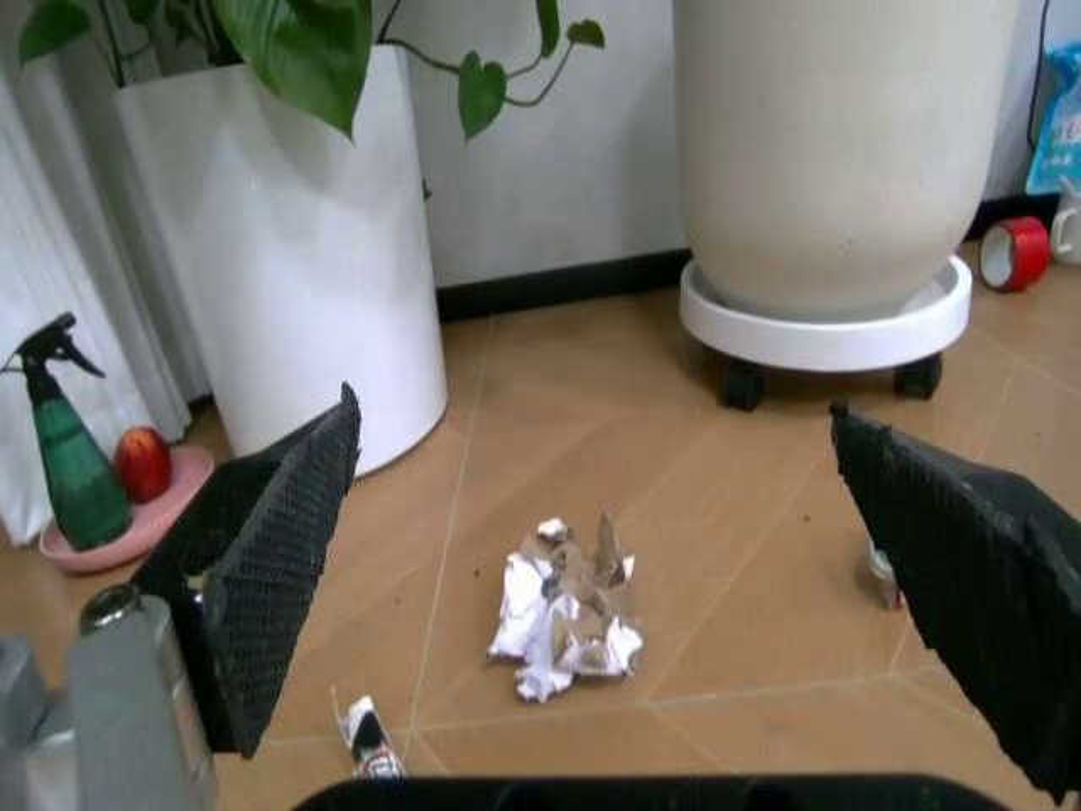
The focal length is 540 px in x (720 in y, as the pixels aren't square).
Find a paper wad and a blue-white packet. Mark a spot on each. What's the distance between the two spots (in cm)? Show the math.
Paper wad: pixel (564, 624), depth ≈ 47.6 cm
Blue-white packet: pixel (1056, 161), depth ≈ 97.2 cm
Gap in the image plane ≈ 103.3 cm
Depth gap = 97.2 - 47.6 = 49.6 cm
Distance = √(gap in the image plane² + depth gap²) = √(103.3² + 49.6²) = 114.6 cm
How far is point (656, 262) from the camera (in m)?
1.177
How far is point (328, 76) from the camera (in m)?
0.558
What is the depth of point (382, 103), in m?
0.692
